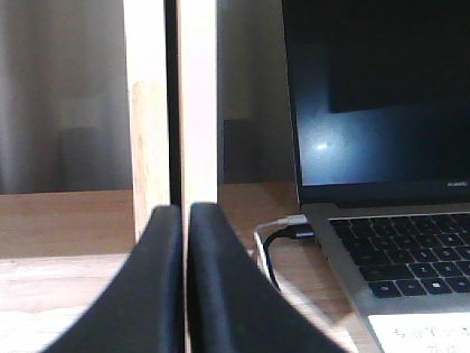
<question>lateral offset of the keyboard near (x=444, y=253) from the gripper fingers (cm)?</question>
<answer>My estimate is 21.3 cm right.</answer>
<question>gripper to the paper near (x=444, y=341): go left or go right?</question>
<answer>Right, as far as I can tell.</answer>
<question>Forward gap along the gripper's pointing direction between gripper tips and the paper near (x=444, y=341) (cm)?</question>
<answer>Around 17.0 cm forward.</answer>
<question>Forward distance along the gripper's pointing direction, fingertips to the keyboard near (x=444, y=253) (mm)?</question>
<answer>I'd say 266 mm.</answer>
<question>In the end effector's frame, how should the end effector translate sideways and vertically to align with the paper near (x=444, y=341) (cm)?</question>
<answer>Shift 16.8 cm right and 19.8 cm down.</answer>
